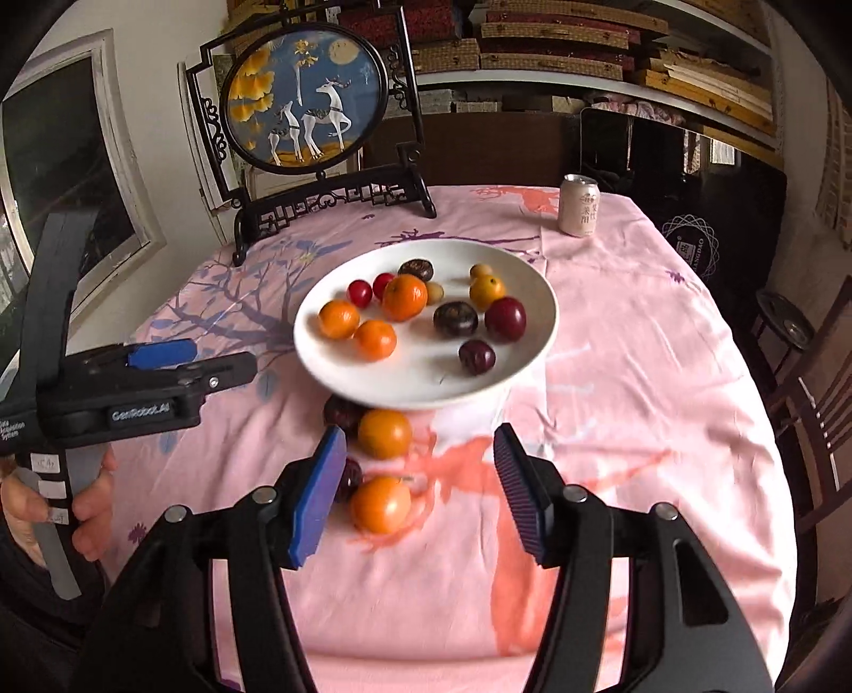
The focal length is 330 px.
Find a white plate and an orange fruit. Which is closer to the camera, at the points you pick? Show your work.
White plate: at (424, 373), depth: about 27.9 cm
Orange fruit: at (406, 294), depth: about 31.0 cm
Compare the depths: 27.9 < 31.0
Closer to the camera: white plate
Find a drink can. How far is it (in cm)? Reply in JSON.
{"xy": [578, 191], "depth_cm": 40.2}
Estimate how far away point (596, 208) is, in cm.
41.4
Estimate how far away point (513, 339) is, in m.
0.28
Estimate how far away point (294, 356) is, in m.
0.32
